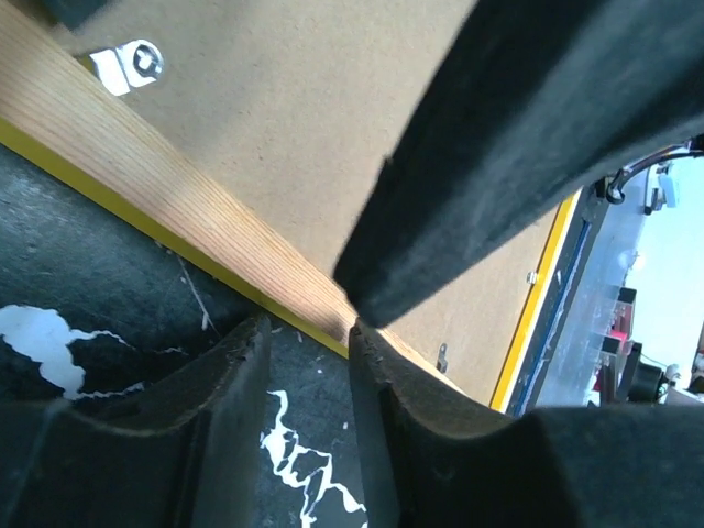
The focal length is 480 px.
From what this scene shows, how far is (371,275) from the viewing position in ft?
0.275

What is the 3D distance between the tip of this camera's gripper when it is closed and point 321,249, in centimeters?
2.5

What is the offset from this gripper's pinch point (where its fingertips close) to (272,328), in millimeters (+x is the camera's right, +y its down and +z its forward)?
(-11, 2, 5)

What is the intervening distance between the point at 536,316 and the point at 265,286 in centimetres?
29.4

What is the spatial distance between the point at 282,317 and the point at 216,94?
6.7 cm

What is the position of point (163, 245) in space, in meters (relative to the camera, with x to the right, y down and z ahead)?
(-0.047, -0.005, 0.115)

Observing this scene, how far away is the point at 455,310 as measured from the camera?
0.266 metres

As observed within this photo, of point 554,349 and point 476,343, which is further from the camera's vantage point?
point 554,349

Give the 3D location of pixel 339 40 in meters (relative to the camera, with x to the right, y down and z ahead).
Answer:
(-0.004, -0.067, 0.142)

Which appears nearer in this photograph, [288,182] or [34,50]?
[34,50]

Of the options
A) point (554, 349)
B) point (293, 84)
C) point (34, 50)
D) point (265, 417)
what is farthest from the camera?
point (554, 349)

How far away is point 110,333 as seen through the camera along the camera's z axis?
0.353 ft

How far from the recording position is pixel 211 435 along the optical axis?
3.10 inches

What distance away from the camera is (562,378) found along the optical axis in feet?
2.035

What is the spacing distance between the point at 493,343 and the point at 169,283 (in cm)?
25.3

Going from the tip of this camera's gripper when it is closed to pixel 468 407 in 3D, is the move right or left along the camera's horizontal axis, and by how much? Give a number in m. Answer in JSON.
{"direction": "right", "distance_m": 0.034}

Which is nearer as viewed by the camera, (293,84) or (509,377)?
(293,84)

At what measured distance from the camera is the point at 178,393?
8.3 cm

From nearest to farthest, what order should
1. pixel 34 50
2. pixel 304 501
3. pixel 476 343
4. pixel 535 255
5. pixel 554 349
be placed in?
pixel 34 50
pixel 304 501
pixel 476 343
pixel 535 255
pixel 554 349

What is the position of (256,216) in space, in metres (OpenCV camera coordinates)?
(-0.025, -0.013, 0.123)

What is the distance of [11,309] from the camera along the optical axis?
8.9cm

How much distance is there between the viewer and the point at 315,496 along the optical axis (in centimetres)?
19.8

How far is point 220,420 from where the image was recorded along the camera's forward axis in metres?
0.085

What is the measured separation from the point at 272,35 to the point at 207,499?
0.106 m

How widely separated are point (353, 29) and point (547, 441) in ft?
0.465

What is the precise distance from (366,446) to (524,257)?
0.876 ft

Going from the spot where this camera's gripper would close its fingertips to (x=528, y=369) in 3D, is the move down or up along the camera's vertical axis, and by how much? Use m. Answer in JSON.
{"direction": "down", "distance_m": 0.079}
